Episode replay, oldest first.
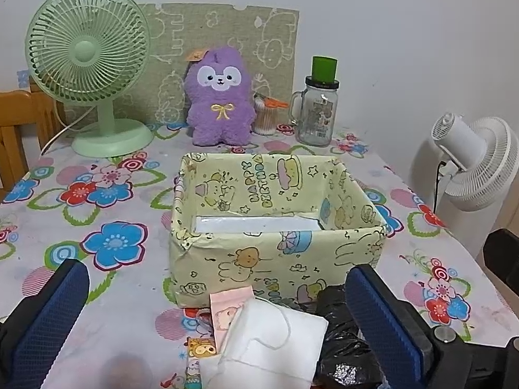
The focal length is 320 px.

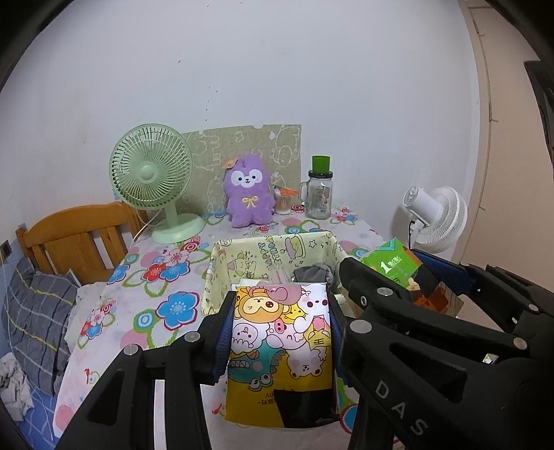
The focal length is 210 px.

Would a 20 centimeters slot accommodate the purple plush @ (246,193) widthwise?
Yep
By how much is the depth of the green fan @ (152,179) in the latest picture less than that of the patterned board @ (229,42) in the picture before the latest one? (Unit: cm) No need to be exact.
28
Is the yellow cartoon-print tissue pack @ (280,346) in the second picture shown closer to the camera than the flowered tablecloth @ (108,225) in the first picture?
Yep
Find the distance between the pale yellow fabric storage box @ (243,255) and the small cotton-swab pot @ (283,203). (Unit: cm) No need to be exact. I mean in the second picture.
35
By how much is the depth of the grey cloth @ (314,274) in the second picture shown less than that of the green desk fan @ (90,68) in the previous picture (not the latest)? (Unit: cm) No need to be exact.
18
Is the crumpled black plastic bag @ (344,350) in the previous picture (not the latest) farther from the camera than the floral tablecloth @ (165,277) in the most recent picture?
Nope
